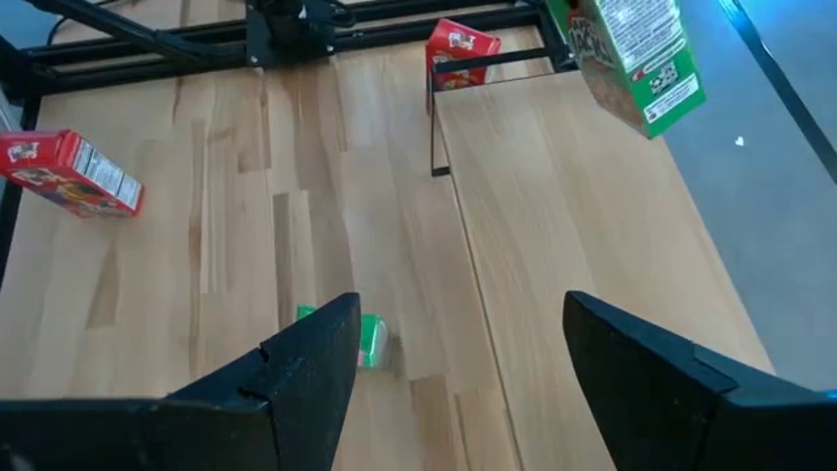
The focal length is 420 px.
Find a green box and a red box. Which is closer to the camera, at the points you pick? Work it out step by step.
Green box: at (625, 39), depth ≈ 25.2 cm
Red box: at (54, 164), depth ≈ 41.6 cm
Depths: 25.2 < 41.6
Closer to the camera: green box
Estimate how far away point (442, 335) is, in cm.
46.4
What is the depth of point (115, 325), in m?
0.471
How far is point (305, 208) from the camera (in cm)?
52.6
